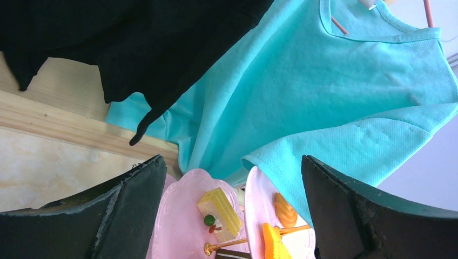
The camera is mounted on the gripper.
Input: To move the teal fabric at [320, 93] closer to the middle of the picture, which way would it have to go, right or left?
Output: Left.
Input: If the camera pans left, does the black garment at [155, 41] leave the frame earlier or later than whatever is at the centre right now?
Output: Later.
Input: To get the black garment at [155, 41] out of the picture by the shortest sideways route, do I slide it right or left?
Output: Left.
